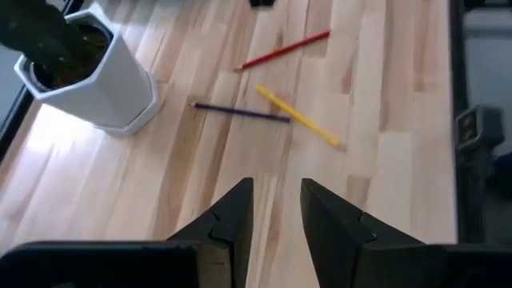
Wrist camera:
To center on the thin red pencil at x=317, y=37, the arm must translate right.
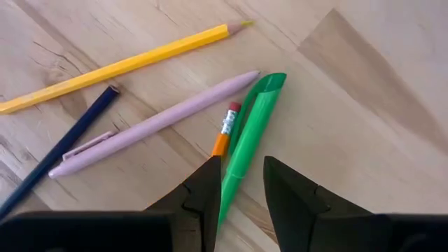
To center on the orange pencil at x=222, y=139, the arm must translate left.
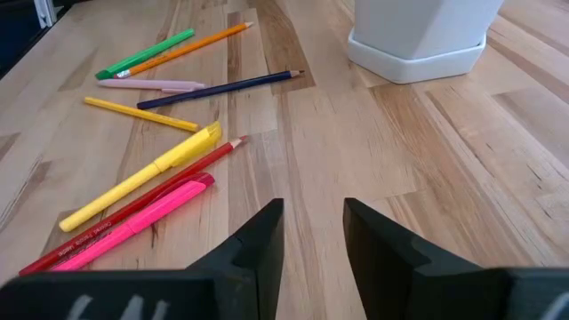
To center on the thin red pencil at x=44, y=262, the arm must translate left.
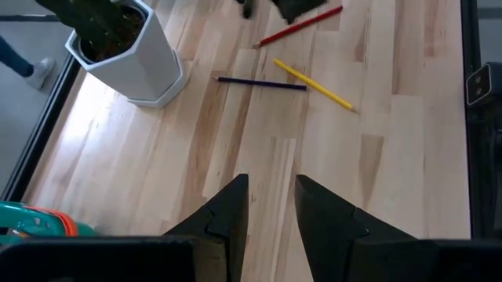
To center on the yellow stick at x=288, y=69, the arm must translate right.
